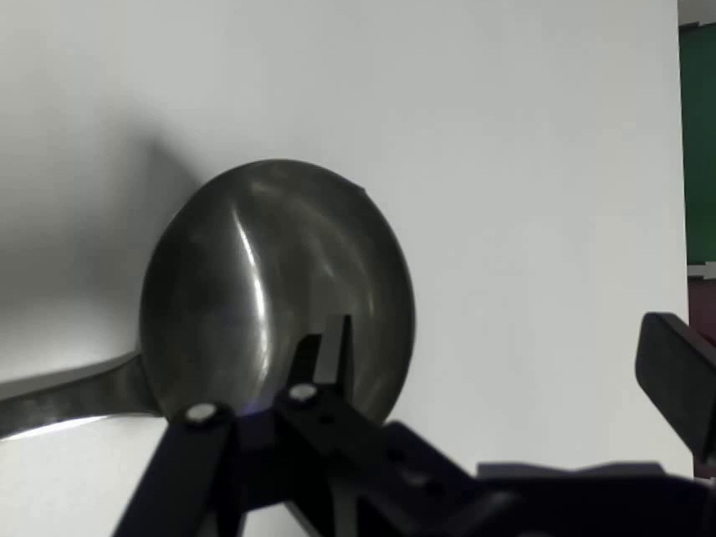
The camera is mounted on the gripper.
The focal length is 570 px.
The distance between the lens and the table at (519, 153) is 0.369 m.
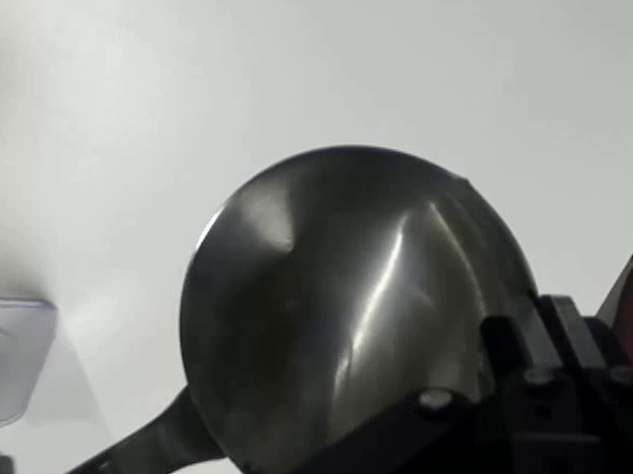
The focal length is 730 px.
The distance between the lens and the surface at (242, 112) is 0.430 m.
